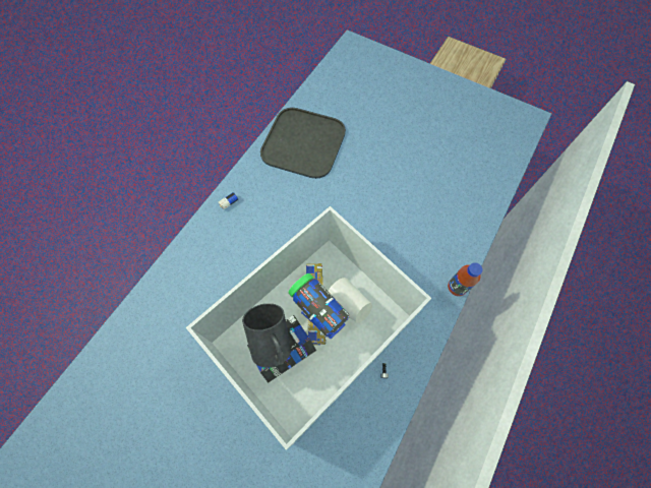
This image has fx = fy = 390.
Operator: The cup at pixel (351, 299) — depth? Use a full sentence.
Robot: The estimated depth of the cup at pixel (351, 299) from the camera is 893 millimeters.
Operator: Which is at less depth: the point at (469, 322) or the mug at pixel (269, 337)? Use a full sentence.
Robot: Of the mug at pixel (269, 337) and the point at (469, 322), the one nearer the lens is the mug at pixel (269, 337).
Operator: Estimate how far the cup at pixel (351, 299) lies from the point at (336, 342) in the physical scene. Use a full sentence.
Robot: The cup at pixel (351, 299) lies at a distance from the point at (336, 342) of about 122 millimeters.
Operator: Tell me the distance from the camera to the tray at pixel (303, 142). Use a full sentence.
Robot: The tray at pixel (303, 142) sits 1176 millimeters from the camera.
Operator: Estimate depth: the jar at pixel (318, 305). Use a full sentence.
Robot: The z-distance from the camera to the jar at pixel (318, 305) is 783 millimeters.
